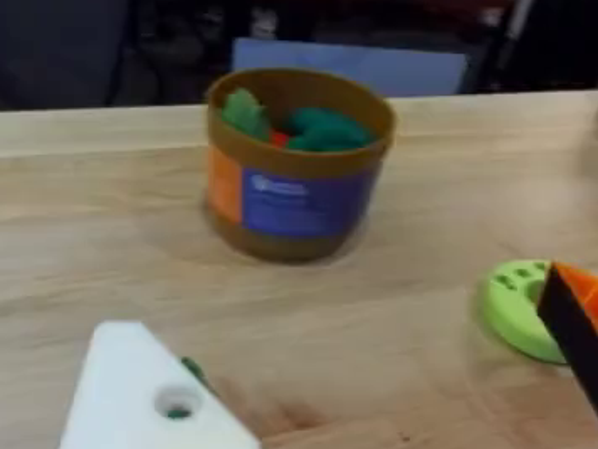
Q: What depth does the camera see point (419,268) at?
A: Looks like 47.3 centimetres.
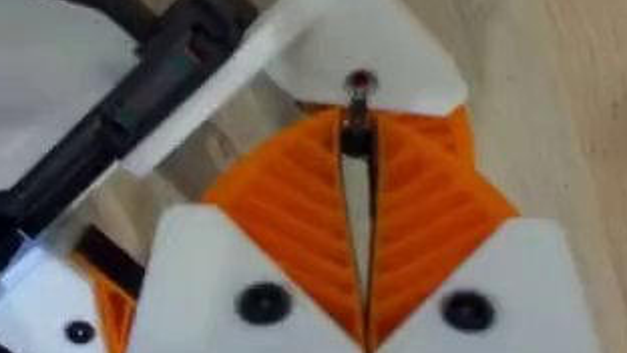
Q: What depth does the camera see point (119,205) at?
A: Looks like 44.2 centimetres.
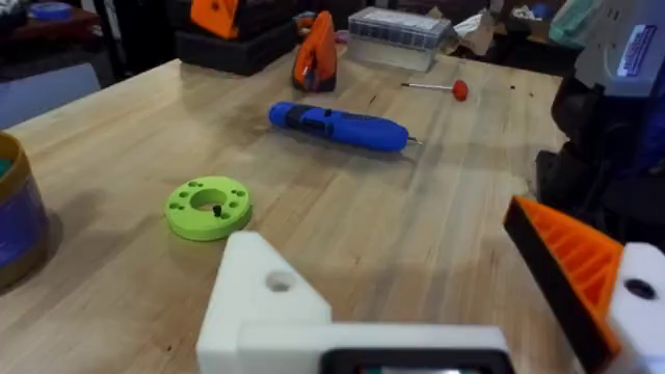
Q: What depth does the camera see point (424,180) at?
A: Looks like 49.4 centimetres.
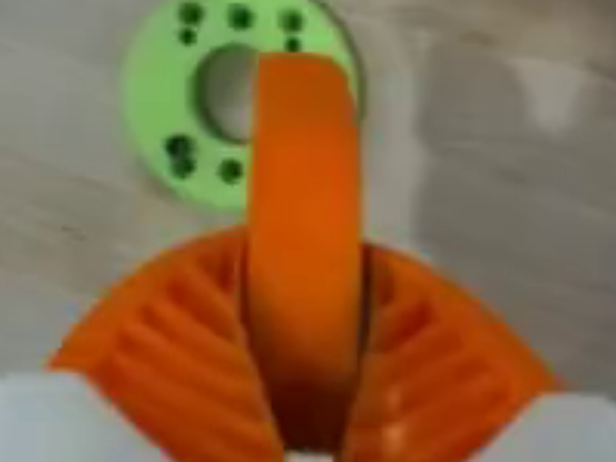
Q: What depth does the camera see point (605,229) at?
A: Looks like 42.7 centimetres.
